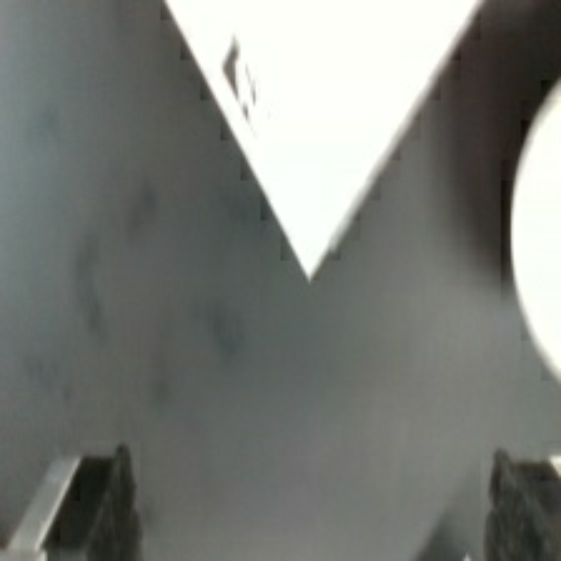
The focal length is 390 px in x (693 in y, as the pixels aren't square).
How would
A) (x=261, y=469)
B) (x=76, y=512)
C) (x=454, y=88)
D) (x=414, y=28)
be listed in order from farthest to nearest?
(x=261, y=469) → (x=454, y=88) → (x=414, y=28) → (x=76, y=512)

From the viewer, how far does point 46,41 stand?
14.6cm

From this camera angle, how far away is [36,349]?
0.539 ft

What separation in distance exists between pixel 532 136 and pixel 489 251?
0.034 meters

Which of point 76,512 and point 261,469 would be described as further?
point 261,469

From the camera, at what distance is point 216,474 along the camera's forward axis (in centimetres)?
17.6

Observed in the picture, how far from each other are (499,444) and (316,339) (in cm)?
8.8

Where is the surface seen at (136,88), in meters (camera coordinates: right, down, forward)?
(-0.056, -0.040, 0.149)

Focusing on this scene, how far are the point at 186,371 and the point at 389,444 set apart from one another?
9.1 centimetres

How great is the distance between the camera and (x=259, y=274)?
16.2 centimetres

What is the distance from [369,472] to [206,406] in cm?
7.4

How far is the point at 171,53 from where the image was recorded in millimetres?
148

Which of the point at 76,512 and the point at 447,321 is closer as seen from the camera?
the point at 76,512

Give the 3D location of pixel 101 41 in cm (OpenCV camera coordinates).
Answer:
(-6.7, -4.9, 14.6)

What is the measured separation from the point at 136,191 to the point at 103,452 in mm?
67

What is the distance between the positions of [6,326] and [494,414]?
0.683 ft

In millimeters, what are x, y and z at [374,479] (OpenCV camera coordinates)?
(41, 52, 179)

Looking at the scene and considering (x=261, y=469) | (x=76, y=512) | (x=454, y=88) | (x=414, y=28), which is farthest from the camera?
(x=261, y=469)

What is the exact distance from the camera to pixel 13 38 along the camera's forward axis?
0.145 m

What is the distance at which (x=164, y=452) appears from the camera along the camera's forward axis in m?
0.173

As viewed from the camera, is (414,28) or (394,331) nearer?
(414,28)

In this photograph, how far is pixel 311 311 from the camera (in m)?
0.165

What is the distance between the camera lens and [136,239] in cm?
15.8
